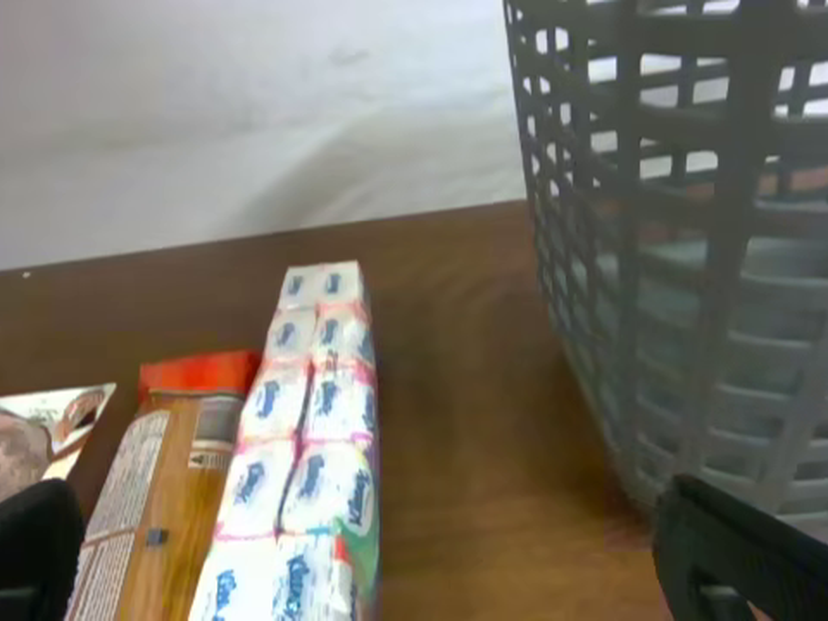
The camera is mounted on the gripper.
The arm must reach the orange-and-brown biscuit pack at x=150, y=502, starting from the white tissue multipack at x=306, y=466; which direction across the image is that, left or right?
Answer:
left
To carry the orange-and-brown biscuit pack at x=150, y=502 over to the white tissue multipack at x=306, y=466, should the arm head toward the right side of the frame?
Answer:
yes
